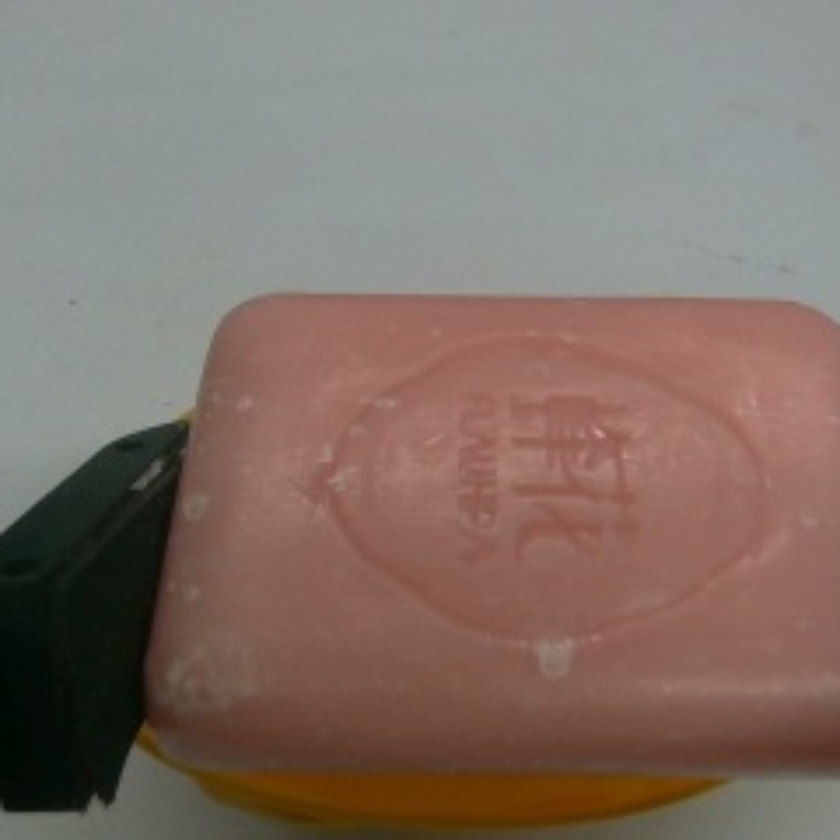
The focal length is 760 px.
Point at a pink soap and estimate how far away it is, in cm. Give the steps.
Location: (540, 526)
Endpoints: (546, 769), (551, 300)
Size in pixels = √((551 − 546)² + (769 − 300)²) = 469 px
Real size ≈ 4.4 cm
Depth = focal length × real size / size in pixels = 760 × 4.4 / 469 = 7.1 cm
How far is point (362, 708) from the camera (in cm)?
6.1
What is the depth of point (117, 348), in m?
0.19
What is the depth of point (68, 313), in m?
0.19
